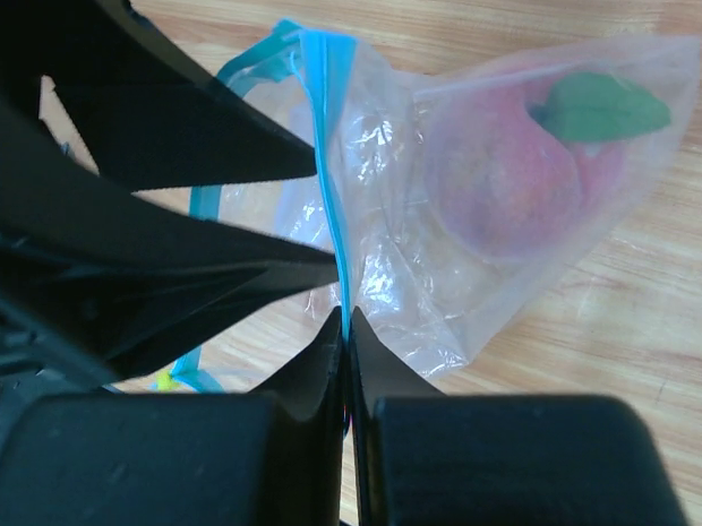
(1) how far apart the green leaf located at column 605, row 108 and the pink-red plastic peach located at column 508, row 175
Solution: 1.9 inches.
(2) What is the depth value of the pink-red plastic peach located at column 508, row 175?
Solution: 8.1 inches.
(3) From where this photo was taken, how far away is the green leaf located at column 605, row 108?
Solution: 7.5 inches.
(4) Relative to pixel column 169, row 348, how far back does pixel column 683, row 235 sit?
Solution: 2.1 inches.
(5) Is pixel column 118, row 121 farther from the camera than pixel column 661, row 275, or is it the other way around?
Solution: Pixel column 661, row 275.
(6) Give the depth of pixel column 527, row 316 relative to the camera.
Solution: 8.4 inches.
